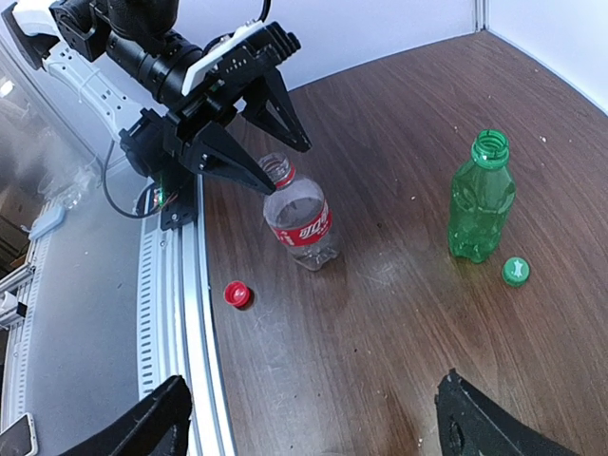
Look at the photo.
- Which lies at a shorter distance from the camera: the point at (x=453, y=286) or the point at (x=48, y=228)?
- The closer one is the point at (x=453, y=286).
- depth from camera for the point at (x=183, y=237)
- The depth is 470 millimetres.
- What margin of depth does the point at (x=86, y=283) have over the point at (x=502, y=149)?
- Around 273 millimetres, I think.
- Distance of the point at (x=215, y=76) from the lens?
- About 221 millimetres.
- what is distance of the point at (x=93, y=20) to the camera
- Roughly 195 millimetres.
